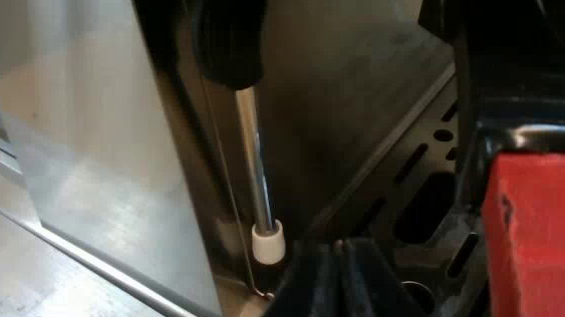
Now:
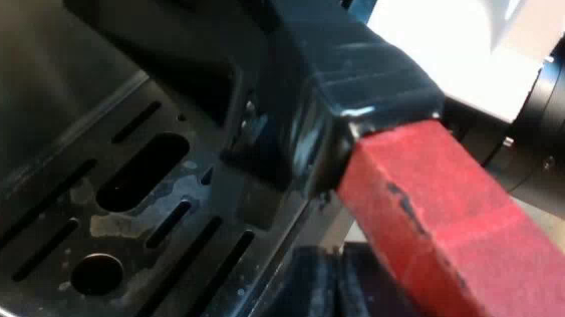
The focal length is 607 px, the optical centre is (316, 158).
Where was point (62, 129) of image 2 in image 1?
[352, 173]
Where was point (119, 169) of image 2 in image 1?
[406, 206]
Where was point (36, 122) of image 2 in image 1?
[338, 167]
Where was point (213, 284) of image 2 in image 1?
hidden
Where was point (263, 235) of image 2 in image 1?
hidden
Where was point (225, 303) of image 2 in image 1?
out of view
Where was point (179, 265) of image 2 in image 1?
[483, 293]
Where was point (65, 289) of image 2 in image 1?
hidden
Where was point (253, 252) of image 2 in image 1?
hidden
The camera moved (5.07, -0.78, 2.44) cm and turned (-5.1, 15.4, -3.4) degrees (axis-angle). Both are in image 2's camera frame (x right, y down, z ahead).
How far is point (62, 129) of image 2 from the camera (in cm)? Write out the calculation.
Same point in image 1: (352, 173)
Lens distortion: small
With the camera's turn undone = (352, 173) rotated by (5.1, -15.4, 3.4) degrees = (187, 116)
Disparity in x = 187 - 62 = 125 px
Pixels from centre = 187 - 316 = -129 px
Depth = (focal length * move right - pixels from centre * move ahead) / disparity = (607 * 5.07 - (-129) * 2.44) / 125 = (3077.49 - (-314.76)) / 125 = 3392.25 / 125 = 27.1 cm
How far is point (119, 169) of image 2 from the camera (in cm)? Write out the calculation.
Same point in image 1: (406, 206)
Lens distortion: small
With the camera's turn undone = (406, 206) rotated by (5.1, -15.4, 3.4) degrees = (240, 152)
Disparity in x = 240 - 119 = 121 px
Pixels from centre = 240 - 316 = -76 px
Depth = (focal length * move right - pixels from centre * move ahead) / disparity = (607 * 5.07 - (-76) * 2.44) / 121 = (3077.49 - (-185.44)) / 121 = 3262.93 / 121 = 27.0 cm
